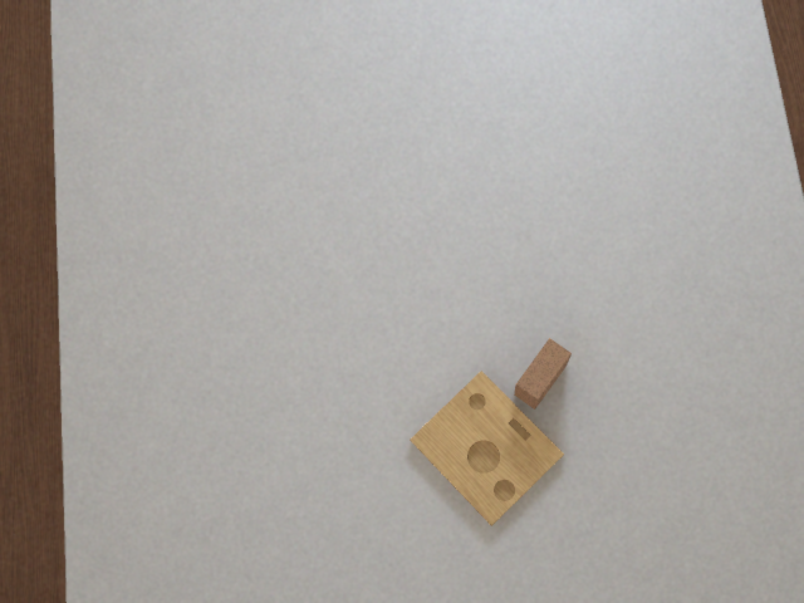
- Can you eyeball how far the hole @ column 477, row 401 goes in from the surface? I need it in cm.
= 0.7
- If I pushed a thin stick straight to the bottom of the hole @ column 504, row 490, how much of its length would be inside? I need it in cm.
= 0.8
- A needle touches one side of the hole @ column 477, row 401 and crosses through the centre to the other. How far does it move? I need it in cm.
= 1.6
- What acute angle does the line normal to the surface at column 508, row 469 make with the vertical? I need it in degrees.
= 0
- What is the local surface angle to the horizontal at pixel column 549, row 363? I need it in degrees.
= 0
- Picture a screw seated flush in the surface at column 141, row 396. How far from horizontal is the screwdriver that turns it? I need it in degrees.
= 90
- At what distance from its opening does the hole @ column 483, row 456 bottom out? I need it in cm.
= 1.1
